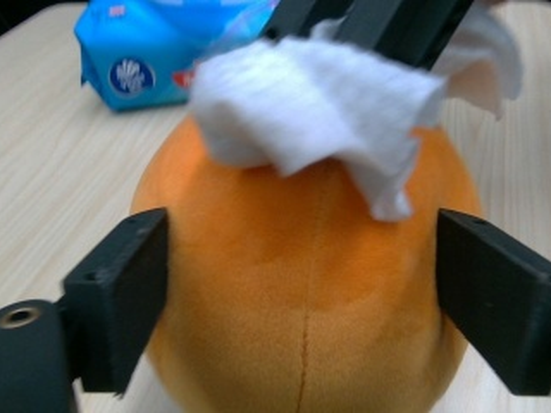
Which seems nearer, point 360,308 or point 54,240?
point 360,308

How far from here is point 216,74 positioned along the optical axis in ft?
0.214

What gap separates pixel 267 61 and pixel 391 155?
2.6 cm

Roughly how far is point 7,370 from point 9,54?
1.625 feet

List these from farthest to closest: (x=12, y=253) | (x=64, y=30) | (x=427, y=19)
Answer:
(x=64, y=30)
(x=12, y=253)
(x=427, y=19)

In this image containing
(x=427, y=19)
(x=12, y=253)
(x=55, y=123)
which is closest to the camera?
(x=427, y=19)

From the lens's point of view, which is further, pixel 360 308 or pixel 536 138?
pixel 536 138

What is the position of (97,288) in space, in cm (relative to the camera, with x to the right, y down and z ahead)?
(-2.8, 1.3, 5.9)

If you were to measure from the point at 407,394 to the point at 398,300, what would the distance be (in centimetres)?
2.0

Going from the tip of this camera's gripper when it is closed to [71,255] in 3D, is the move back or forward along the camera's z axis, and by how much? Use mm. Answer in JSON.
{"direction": "forward", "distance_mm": 100}

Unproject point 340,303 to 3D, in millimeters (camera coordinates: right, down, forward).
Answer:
(13, 20, 76)

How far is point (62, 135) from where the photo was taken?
296 millimetres

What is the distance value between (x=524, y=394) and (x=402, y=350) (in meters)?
0.021

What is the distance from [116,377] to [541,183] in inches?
9.09

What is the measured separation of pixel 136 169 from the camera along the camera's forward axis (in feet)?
0.841

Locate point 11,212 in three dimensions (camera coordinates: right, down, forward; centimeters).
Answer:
(-17.6, 0.4, 24.3)

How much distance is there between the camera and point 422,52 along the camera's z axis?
0.076 m

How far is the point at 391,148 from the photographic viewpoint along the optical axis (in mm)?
61

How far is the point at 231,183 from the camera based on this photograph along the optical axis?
0.084 m

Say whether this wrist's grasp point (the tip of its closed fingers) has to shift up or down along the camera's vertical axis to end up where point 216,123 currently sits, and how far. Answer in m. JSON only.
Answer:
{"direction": "up", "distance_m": 0.023}

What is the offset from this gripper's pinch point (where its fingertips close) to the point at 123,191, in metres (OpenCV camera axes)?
(-0.107, -0.017, 0.130)

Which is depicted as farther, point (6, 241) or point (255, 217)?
point (6, 241)

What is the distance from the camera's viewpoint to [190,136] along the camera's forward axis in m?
0.097

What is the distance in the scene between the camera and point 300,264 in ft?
0.255

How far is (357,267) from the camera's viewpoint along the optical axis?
0.078 m

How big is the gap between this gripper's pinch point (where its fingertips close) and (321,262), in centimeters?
3.7
